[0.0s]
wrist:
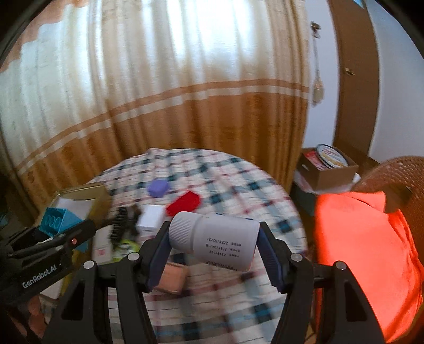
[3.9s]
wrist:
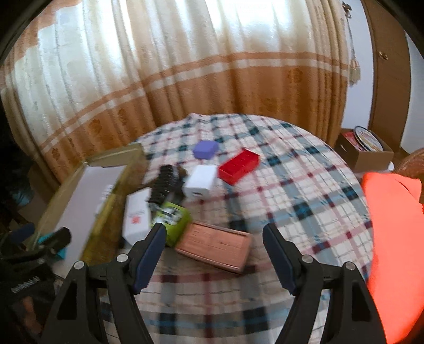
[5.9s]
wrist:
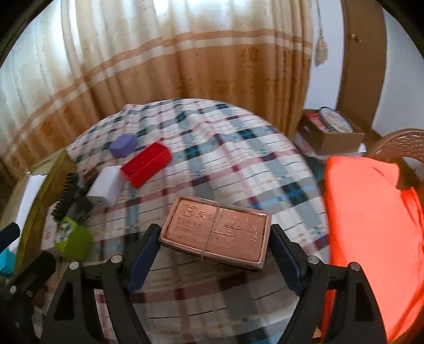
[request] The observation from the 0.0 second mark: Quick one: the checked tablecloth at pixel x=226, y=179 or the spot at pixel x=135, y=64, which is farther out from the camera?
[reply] the spot at pixel x=135, y=64
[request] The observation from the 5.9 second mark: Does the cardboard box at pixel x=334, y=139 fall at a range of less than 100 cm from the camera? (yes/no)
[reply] yes
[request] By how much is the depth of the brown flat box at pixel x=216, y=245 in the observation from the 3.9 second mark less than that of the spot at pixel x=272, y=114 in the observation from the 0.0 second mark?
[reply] 50.4 cm
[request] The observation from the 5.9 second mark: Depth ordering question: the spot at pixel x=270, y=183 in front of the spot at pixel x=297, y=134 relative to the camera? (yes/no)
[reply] yes
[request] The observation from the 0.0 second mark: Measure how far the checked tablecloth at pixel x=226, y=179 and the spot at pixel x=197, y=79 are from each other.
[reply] 44.3 cm
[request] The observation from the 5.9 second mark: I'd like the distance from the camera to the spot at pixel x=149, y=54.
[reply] 36.4 cm
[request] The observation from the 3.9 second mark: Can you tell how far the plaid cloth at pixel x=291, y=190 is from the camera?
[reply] 20.1 cm
